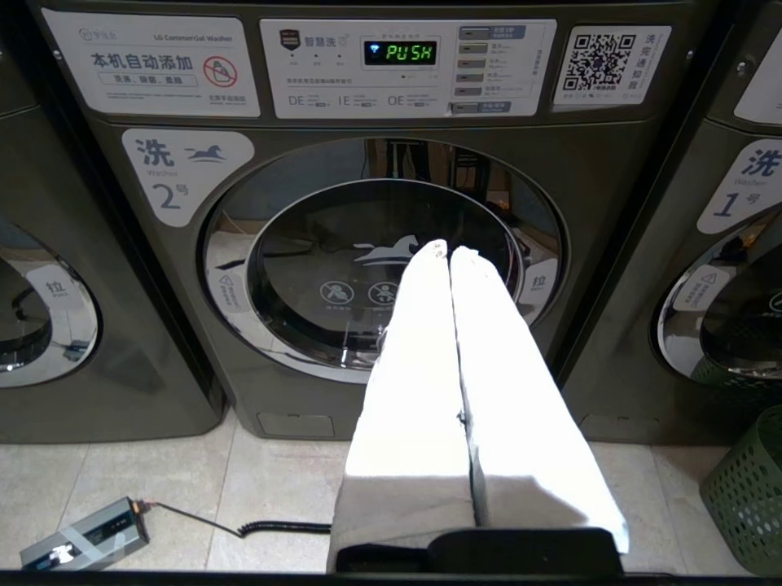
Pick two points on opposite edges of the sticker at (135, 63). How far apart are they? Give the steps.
Actual size ≈ 18.1 cm
Edge pixels: (66, 60), (251, 69)
Apparent size = √((251 − 66)² + (69 − 60)²) = 185 px
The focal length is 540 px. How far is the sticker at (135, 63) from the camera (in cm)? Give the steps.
Distance from the camera = focal length × actual size ÷ apparent size = 540 × 18.1 ÷ 185 = 52.8 cm
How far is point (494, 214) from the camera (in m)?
0.718
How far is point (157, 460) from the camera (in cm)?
122.8
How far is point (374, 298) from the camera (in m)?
0.847
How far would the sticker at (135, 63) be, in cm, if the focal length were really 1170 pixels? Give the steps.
Distance from the camera = focal length × actual size ÷ apparent size = 1170 × 18.1 ÷ 185 = 114.5 cm
